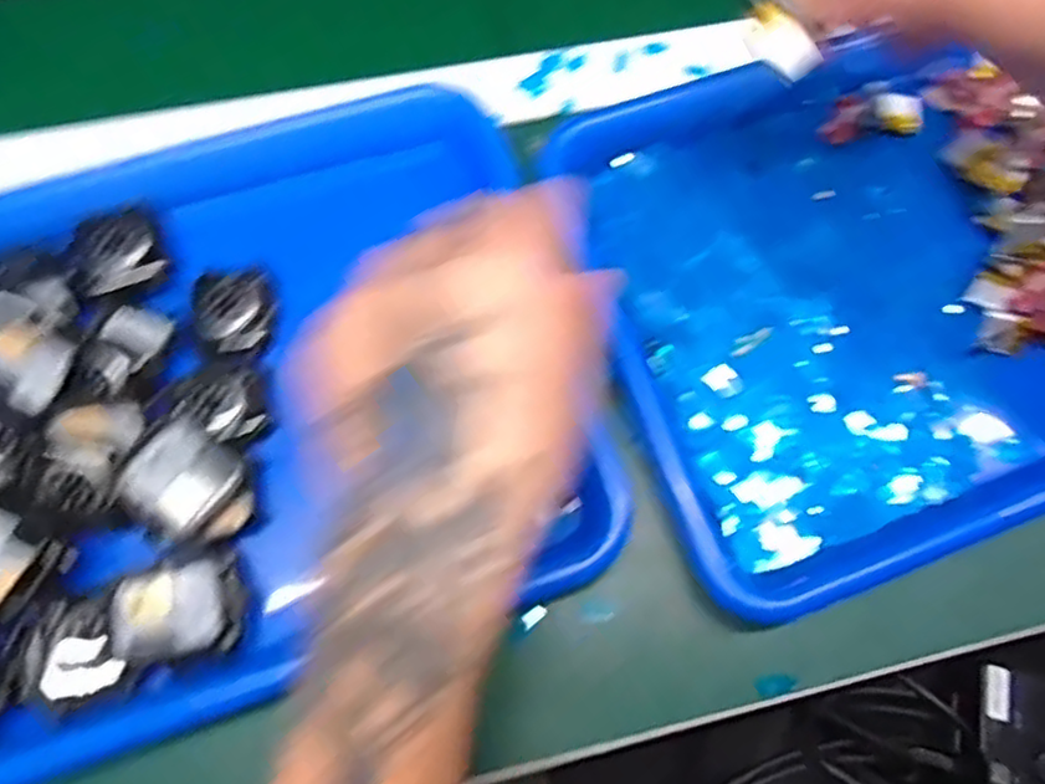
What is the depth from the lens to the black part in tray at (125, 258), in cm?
36.8
